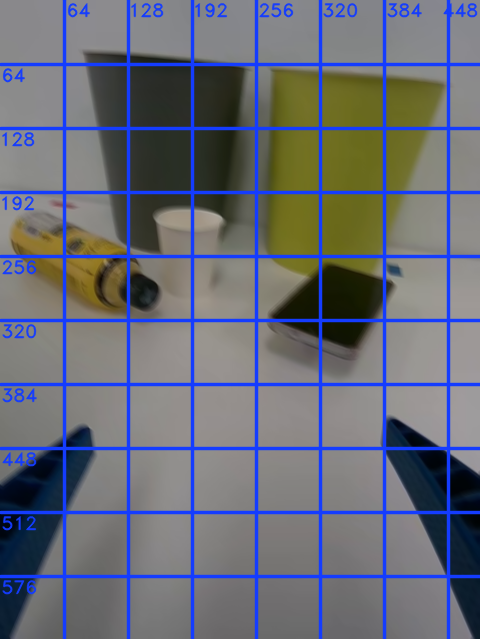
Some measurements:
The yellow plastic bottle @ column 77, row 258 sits 38 cm from the camera.
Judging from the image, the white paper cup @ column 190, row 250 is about 10 cm long.
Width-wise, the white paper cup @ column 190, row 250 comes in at 6 cm.
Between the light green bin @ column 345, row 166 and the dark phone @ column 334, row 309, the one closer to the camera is the dark phone.
